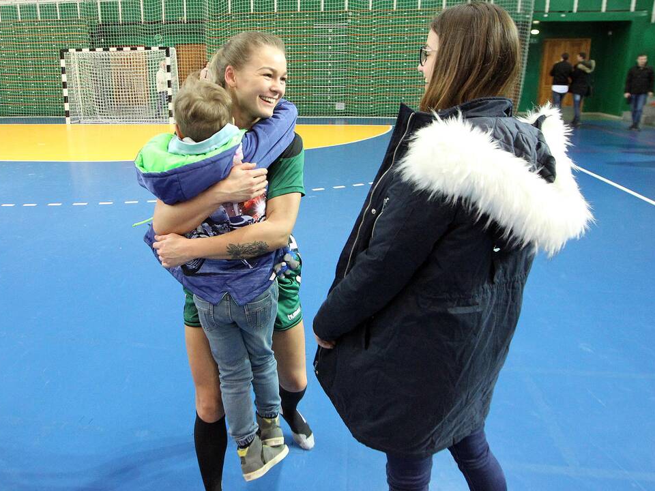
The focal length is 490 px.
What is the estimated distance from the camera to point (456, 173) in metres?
0.96

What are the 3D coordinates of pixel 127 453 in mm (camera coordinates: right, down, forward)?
(-804, 839, 1960)

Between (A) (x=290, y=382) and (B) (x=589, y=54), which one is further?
(B) (x=589, y=54)

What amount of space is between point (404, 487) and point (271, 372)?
58cm

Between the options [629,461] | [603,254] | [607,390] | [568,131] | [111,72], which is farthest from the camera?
[111,72]

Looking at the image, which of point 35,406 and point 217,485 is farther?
point 35,406

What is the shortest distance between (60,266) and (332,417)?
2.64 metres

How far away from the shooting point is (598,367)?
2504mm

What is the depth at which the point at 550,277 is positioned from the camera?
3.64 meters

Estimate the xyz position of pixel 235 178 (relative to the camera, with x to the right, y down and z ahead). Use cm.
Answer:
(-25, -18, 133)

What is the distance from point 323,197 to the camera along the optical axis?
5613mm

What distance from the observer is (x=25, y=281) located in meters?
3.45

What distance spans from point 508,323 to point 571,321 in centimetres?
203

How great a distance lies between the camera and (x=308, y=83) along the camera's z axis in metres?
14.5

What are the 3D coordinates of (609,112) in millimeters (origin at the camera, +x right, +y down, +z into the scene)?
(8783, -4132, 15189)

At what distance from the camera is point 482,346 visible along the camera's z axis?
1191 millimetres

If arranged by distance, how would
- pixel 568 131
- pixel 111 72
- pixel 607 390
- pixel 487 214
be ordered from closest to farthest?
pixel 487 214, pixel 568 131, pixel 607 390, pixel 111 72

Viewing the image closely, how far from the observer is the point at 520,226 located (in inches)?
40.0

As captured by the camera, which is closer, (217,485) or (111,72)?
(217,485)

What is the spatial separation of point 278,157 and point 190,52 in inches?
585

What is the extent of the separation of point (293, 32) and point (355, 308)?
47.6 feet

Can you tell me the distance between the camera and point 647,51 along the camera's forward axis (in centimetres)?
1337

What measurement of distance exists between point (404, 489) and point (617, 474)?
3.46 ft
